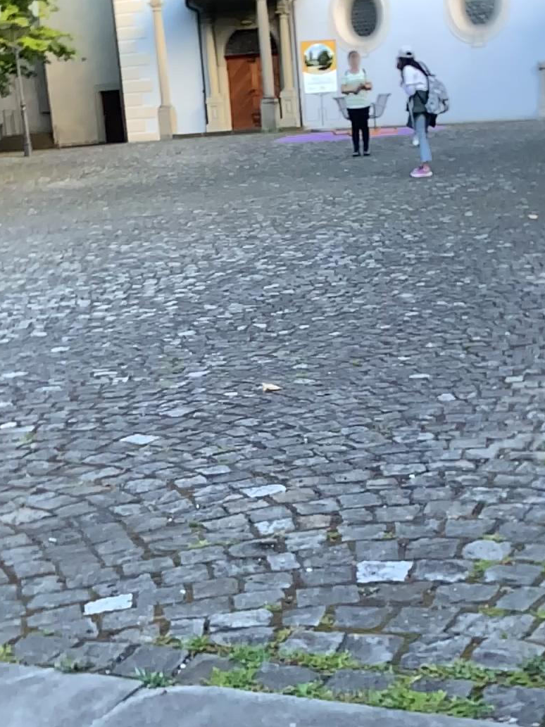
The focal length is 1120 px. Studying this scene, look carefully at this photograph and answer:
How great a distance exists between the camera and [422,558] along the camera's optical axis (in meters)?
2.04

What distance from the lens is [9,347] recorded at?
4971mm

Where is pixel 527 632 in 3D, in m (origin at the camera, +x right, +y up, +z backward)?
(0.38, -0.40, -1.66)

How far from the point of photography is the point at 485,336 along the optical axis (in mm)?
4373

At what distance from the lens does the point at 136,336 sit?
4962 mm

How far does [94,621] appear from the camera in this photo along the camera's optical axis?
6.22ft

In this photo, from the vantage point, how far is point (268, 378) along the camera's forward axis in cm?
396

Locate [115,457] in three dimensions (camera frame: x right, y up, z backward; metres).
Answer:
(-0.42, -0.25, -3.05)

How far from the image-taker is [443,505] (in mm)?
2361

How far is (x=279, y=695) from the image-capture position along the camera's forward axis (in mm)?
1545

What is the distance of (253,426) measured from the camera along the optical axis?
3274mm

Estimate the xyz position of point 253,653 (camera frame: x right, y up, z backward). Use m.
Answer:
(-0.03, -0.44, -1.70)
